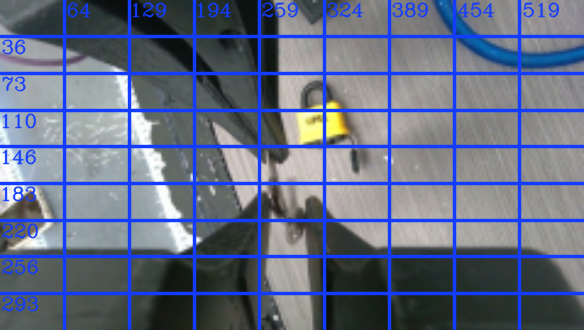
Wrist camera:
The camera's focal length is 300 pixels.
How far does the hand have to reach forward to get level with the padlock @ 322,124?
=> Approx. 13.7 centimeters
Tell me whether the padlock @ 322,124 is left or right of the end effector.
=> Right
